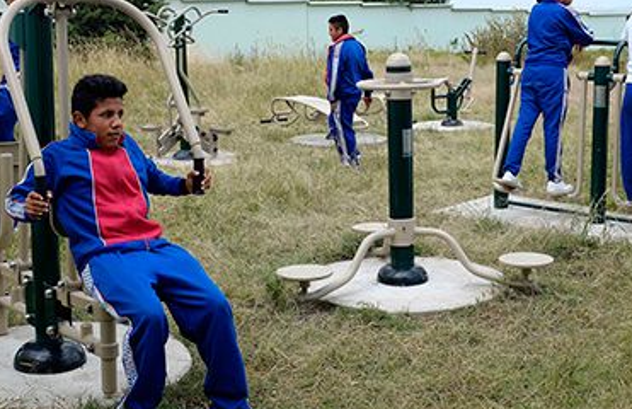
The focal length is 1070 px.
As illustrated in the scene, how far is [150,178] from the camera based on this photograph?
12.4 feet

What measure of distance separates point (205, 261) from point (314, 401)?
219 cm

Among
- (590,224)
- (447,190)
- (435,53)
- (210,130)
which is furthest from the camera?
(435,53)

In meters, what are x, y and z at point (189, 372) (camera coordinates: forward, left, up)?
(4.15, 0.48, -0.64)

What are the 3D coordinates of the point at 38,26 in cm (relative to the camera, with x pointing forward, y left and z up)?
(394, 101, 65)

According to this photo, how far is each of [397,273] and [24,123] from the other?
2.43 m

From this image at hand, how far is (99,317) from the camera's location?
3601 mm

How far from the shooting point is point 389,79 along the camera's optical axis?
498cm

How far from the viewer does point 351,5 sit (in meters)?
32.3

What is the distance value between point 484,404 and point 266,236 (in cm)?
298

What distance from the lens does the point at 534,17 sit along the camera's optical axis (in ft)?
23.3

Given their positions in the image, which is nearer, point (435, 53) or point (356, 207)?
point (356, 207)

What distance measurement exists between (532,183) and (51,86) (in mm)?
4964

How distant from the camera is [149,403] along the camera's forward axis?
3402 mm

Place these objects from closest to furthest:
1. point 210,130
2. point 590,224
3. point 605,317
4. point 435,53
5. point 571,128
point 605,317 < point 590,224 < point 210,130 < point 571,128 < point 435,53

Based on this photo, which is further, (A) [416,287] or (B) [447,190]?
(B) [447,190]

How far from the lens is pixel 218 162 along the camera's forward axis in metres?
9.55

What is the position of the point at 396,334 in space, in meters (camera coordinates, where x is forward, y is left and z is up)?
(4.61, -0.35, -0.56)

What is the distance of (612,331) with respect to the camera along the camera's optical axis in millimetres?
4587

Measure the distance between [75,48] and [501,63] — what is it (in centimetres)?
1041

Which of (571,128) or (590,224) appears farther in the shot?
(571,128)

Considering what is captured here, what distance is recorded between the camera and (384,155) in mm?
9975

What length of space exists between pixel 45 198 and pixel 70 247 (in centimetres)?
32
